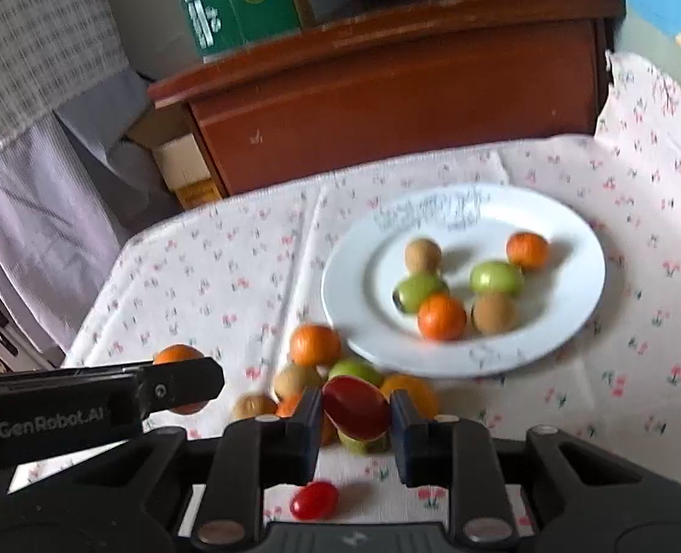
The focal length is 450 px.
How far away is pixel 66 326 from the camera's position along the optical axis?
0.65m

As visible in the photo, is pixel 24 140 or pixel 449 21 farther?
pixel 24 140

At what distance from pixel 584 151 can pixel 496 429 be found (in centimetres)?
31.7

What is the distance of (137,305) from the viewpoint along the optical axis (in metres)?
0.41

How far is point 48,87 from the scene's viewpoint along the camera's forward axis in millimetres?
509

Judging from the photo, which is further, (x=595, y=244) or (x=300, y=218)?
(x=300, y=218)

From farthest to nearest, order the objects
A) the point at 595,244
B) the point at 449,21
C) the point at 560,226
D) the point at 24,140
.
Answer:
the point at 24,140 → the point at 449,21 → the point at 560,226 → the point at 595,244

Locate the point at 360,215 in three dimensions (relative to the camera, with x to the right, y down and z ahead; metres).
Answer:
(0.018, -0.057, 0.418)

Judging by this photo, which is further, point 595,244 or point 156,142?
point 156,142

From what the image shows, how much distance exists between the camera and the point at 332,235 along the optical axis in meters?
0.41

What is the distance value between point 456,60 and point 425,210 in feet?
0.52

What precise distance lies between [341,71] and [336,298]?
0.23m

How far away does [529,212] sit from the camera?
33.9 cm

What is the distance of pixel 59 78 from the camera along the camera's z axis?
20.44 inches

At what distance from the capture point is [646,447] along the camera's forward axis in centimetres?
17.9

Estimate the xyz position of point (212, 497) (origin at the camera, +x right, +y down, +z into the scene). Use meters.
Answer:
(-0.021, 0.035, 0.064)

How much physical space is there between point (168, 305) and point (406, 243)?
8.87 inches

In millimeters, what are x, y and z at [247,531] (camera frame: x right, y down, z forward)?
(-13, 36, 56)

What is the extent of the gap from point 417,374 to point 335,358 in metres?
0.05

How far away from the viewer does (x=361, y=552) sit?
0.168 feet

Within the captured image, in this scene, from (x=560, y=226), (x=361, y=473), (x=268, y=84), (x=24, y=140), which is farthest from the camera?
(x=24, y=140)

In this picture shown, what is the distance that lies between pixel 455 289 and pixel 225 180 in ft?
1.04

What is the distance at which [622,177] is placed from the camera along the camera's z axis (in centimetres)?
35.4
